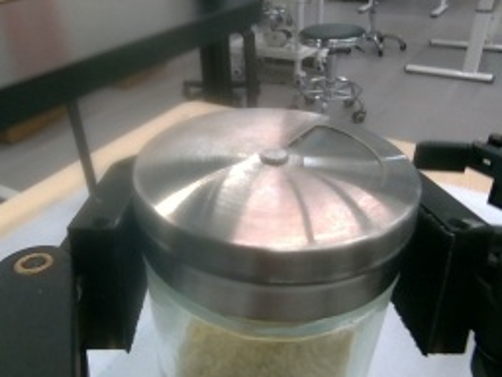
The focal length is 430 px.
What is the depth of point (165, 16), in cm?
23.5
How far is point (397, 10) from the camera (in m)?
4.243
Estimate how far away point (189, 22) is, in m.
0.220
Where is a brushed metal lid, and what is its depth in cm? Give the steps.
Location: (277, 193)
Edges: (138, 214), (414, 214)
Size in pixels = 414 - 138 = 276 px
True size ≈ 4.6 cm
Distance from the camera = focal length · true size / size in pixels = 430 · 4.6 / 276 = 7.2 cm
